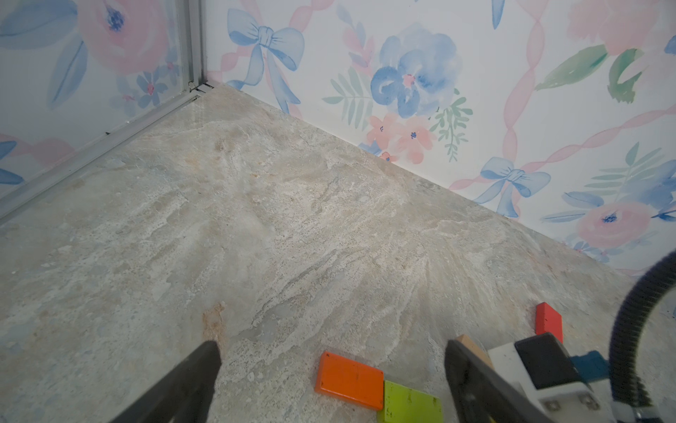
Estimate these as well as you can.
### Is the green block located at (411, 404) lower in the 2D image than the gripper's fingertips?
yes

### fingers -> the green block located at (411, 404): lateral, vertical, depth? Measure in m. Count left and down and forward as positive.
[-0.071, 0.153, 0.057]

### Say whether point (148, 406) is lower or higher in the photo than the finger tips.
lower

